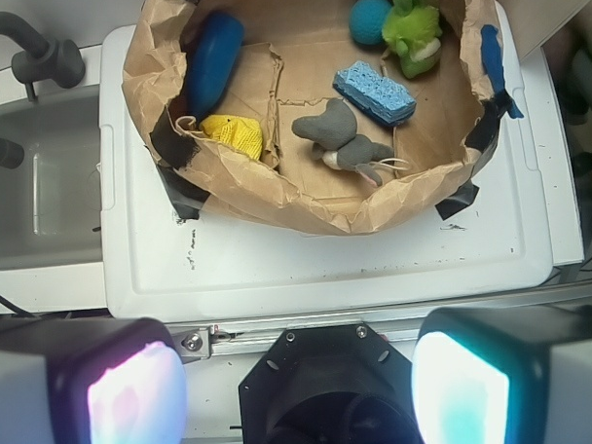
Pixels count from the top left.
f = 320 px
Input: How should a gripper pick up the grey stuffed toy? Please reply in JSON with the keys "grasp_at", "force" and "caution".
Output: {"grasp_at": "the middle of the body", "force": "gentle but firm, since it looks soft", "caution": "avoid pulling on the thin, pale strands"}
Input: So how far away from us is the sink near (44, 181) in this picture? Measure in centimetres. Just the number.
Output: 36.6
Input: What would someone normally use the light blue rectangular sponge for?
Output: It is normally used for wiping or scrubbing things clean, such as dishes and surfaces.
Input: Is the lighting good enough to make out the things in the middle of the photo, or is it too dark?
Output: Yes, the middle of the photo is lit well enough to make out the objects and their colours clearly.
